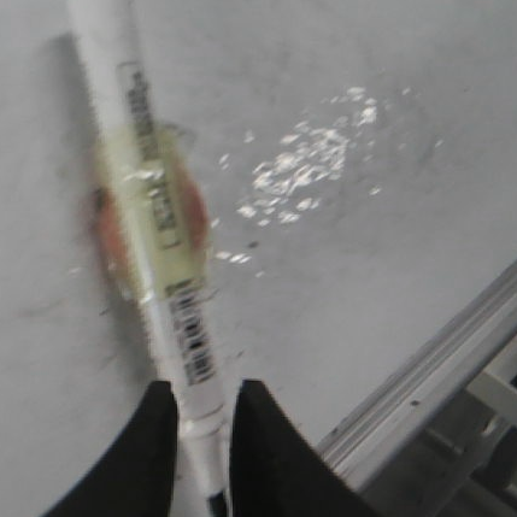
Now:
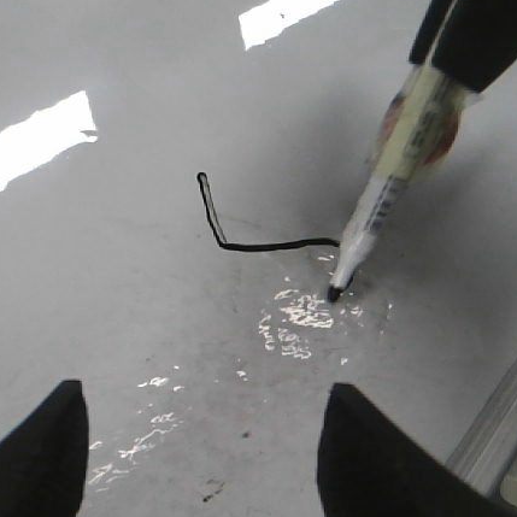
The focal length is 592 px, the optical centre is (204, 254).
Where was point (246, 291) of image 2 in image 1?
[283, 87]
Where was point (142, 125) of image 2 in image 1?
out of view
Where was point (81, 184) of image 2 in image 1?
out of view
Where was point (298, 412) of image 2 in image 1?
[312, 235]
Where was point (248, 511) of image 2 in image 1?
[239, 324]
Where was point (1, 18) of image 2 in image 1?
out of view
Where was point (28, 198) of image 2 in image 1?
out of view
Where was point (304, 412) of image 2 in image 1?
[318, 237]
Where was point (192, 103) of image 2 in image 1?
out of view
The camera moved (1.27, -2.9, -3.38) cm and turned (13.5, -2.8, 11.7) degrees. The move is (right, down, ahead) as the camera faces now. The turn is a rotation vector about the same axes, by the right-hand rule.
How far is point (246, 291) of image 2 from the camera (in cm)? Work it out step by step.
In image 1: (283, 87)
Lens distortion: small
With the camera's turn undone = (283, 87) rotated by (-13.5, 2.8, -11.7) degrees = (288, 214)
Parallax in y = 214 - 291 = -77 px
Pixels from centre = 214 - 254 = -40 px
Depth = (focal length * move down - pixels from centre * move ahead) / parallax = (592 * (-2.9) - (-40) * (-3.38)) / (-77) = (-1716.8 - 135.2) / (-77) = -1852 / (-77) = 24.1 cm
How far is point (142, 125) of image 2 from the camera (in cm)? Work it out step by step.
In image 1: out of view, so can't triangulate
Depth by eye ≈ 26.1 cm
